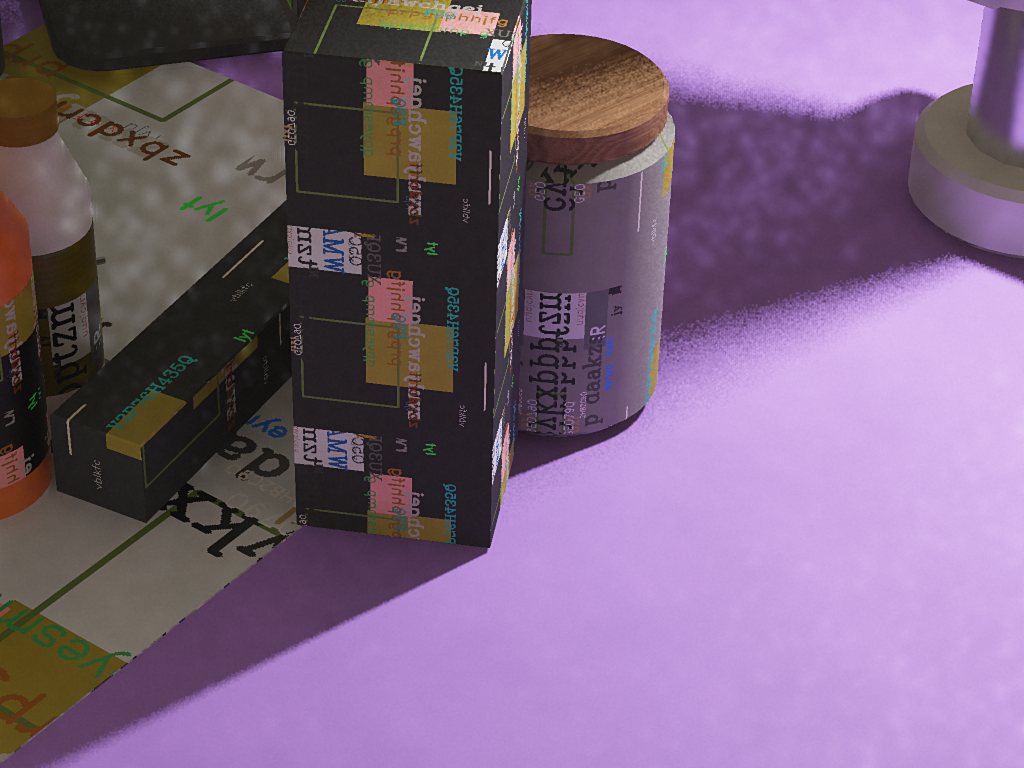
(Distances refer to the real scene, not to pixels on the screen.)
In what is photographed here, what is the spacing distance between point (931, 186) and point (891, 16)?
0.652ft

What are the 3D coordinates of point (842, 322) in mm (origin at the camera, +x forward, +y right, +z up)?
(1139, 143, 27)

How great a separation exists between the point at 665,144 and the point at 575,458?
135mm

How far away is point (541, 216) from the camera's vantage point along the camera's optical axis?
0.999 meters

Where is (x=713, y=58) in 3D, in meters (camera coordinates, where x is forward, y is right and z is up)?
(1.322, 0.101, 0.163)

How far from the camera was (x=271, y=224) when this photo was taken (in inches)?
44.04

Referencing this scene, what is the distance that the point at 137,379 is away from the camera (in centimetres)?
102.8

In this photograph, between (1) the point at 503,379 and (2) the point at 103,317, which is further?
(2) the point at 103,317

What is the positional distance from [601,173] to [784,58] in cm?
35.8

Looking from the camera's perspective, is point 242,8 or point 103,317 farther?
point 242,8

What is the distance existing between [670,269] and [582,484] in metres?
0.159

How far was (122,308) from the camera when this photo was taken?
1.133m

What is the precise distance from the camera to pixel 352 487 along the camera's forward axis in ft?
3.288

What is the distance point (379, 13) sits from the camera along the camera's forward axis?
917mm

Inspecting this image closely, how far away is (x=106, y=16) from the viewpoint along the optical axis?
1.319m

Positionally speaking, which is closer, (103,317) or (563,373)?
(563,373)

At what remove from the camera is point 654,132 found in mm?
1001
